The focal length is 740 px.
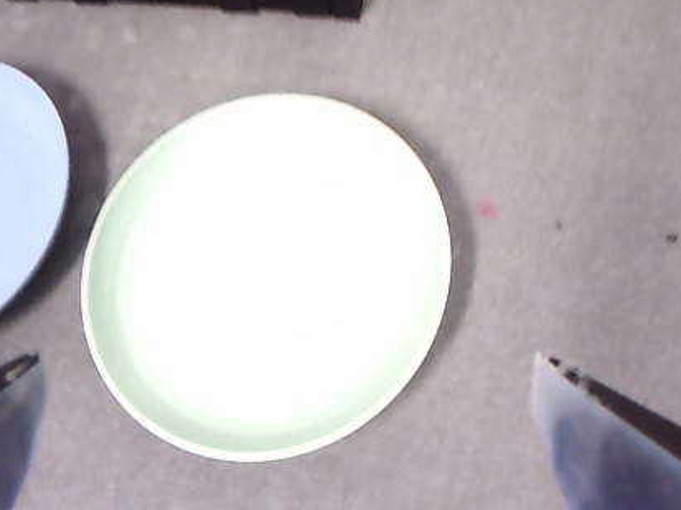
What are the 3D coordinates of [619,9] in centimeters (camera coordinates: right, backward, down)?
(15.6, -42.3, -13.8)

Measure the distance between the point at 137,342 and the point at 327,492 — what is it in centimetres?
13.4

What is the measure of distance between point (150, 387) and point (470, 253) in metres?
0.187

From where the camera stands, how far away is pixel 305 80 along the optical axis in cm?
45.1

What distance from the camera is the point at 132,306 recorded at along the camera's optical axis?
422 millimetres

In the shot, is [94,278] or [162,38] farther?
[162,38]

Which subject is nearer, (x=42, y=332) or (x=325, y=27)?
(x=42, y=332)

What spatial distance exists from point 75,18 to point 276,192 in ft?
0.677

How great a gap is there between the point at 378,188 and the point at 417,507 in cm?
16.7

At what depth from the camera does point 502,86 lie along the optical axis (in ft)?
1.388

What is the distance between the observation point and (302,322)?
40.0 cm

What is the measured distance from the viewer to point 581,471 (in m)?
0.108

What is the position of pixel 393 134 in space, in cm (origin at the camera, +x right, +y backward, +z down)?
(2.9, -40.8, -6.6)

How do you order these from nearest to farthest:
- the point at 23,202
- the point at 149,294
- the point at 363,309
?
1. the point at 363,309
2. the point at 149,294
3. the point at 23,202

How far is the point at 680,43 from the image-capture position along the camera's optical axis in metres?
0.410

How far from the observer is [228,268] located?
0.418 meters

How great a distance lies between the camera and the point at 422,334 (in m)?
0.377

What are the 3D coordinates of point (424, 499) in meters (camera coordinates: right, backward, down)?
(0.040, -0.361, 0.116)

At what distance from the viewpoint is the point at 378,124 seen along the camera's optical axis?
1.338 feet

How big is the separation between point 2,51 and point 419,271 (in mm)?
332

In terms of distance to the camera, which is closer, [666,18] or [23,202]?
[666,18]

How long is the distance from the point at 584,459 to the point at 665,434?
12 mm

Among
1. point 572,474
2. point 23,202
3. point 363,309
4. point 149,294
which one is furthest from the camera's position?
point 23,202
